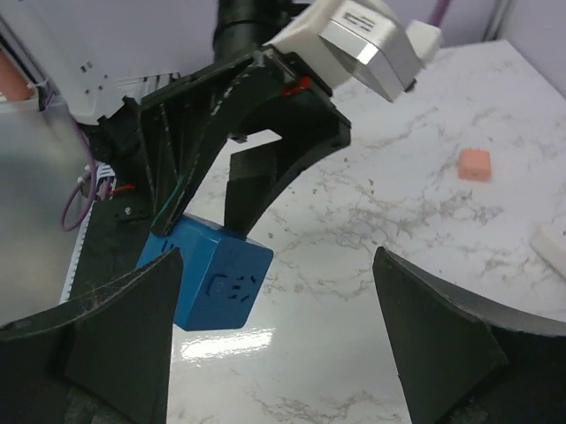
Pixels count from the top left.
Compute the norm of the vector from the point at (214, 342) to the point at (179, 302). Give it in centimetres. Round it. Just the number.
26
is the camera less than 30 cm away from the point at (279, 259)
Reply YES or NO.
NO
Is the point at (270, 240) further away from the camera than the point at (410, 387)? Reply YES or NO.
YES
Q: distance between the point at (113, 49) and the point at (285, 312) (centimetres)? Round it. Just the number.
67
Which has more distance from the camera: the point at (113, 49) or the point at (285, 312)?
point at (113, 49)
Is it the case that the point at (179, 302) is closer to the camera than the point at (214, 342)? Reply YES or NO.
YES
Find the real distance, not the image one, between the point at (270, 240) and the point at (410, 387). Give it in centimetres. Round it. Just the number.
40
